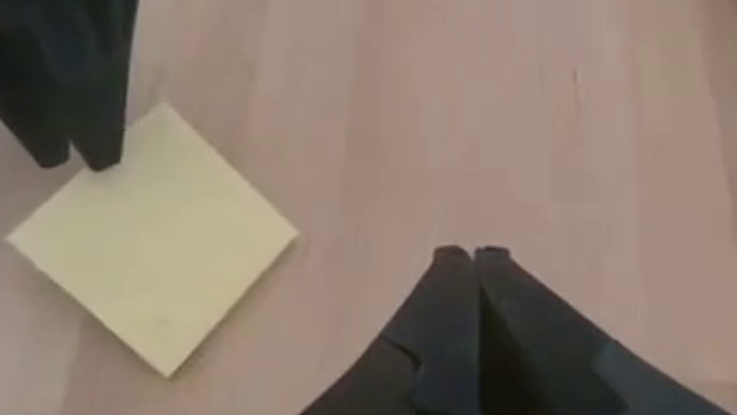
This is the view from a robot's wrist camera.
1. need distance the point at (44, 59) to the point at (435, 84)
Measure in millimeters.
181 mm
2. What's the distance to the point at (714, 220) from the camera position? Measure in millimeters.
325 mm
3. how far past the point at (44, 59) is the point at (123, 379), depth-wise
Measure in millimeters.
53 mm
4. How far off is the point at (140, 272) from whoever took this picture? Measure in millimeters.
272 mm
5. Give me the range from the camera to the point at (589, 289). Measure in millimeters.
307 mm
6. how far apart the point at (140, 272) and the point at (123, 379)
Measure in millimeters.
43 mm
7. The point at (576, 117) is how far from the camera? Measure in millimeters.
344 mm
